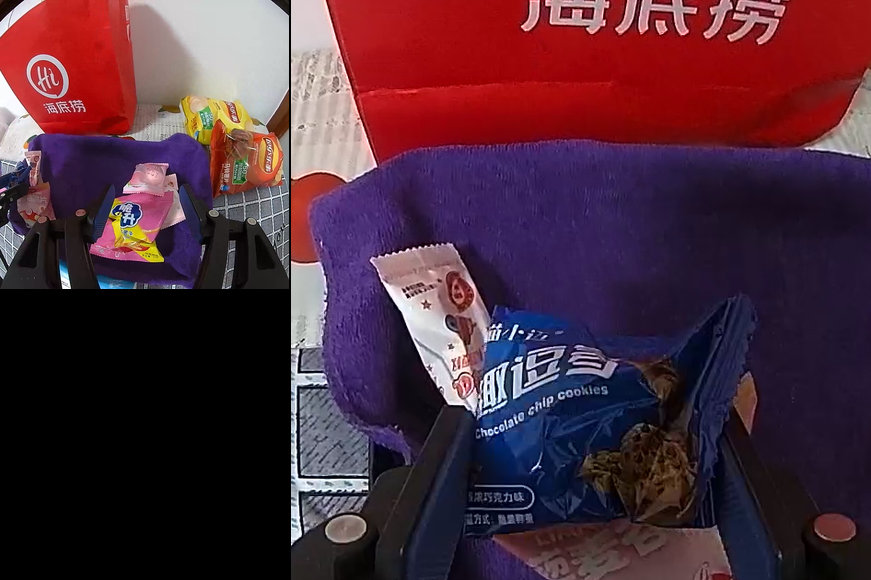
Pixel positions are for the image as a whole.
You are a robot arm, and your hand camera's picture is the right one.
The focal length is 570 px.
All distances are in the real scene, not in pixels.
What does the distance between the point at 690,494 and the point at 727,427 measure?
1.4 centimetres

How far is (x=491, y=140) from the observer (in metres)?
0.224

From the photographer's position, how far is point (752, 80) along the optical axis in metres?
0.211

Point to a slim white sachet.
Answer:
[436,319]

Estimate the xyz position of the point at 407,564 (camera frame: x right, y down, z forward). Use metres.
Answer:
(-0.024, 0.038, 0.070)

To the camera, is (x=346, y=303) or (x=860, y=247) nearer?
(x=346, y=303)

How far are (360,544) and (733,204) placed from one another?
0.627ft

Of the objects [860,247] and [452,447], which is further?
[860,247]

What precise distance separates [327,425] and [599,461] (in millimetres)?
124

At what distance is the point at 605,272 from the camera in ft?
0.706

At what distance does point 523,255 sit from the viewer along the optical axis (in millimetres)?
210

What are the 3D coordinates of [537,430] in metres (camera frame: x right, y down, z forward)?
(-0.008, 0.027, 0.105)

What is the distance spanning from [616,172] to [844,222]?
108mm

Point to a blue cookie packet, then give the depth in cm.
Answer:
(588,429), 10.6 cm

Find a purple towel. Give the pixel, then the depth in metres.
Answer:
[782,272], 0.227 metres

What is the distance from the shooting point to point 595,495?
104 millimetres

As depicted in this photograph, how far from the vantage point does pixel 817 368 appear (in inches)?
8.34

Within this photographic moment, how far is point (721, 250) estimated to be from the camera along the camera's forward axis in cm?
22.4

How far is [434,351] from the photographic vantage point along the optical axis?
168 mm

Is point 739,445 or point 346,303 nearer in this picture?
point 739,445
